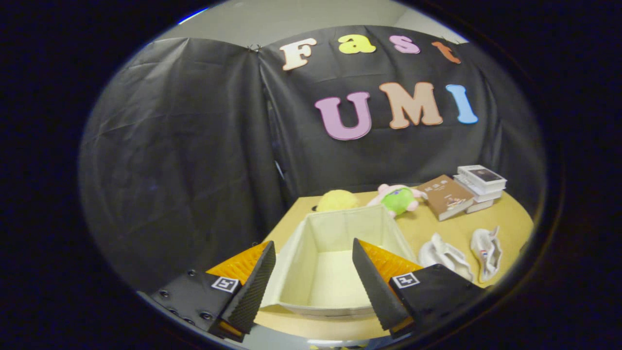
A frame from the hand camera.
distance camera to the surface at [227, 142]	66.4 cm
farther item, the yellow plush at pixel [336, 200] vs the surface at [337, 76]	the surface at [337, 76]
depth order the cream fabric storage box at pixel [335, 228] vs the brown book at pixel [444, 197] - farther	the brown book
